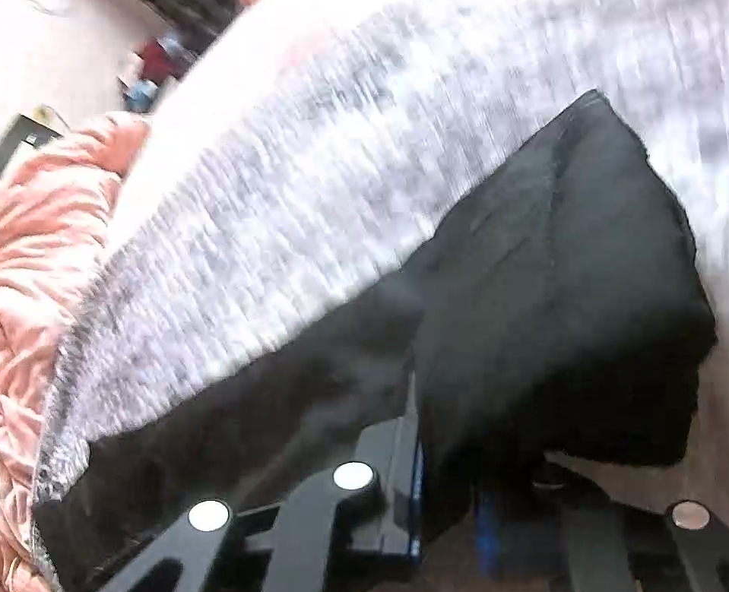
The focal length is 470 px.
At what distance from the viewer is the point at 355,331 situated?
0.299 m

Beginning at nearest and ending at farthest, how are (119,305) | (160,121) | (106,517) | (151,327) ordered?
(106,517) < (151,327) < (119,305) < (160,121)

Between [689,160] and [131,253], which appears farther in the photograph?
[131,253]

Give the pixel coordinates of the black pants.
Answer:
(560, 292)

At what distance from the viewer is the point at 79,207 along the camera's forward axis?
1.108m

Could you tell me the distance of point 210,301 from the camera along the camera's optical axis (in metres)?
0.488

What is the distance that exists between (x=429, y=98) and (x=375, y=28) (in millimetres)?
247

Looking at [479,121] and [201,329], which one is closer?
[479,121]

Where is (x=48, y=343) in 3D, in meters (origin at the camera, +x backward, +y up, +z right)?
(-0.783, -0.101, -0.643)

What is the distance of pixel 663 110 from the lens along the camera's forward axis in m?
0.225

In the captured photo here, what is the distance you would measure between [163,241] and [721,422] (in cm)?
72.6

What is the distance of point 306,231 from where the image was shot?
40.5 centimetres

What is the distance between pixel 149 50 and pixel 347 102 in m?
2.333

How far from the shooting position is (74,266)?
985mm

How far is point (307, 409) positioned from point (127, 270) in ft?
2.053

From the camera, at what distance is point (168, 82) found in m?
2.070

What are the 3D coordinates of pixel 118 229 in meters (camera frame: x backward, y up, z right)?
(-1.010, 0.149, -0.598)

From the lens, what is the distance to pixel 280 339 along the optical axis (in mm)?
372
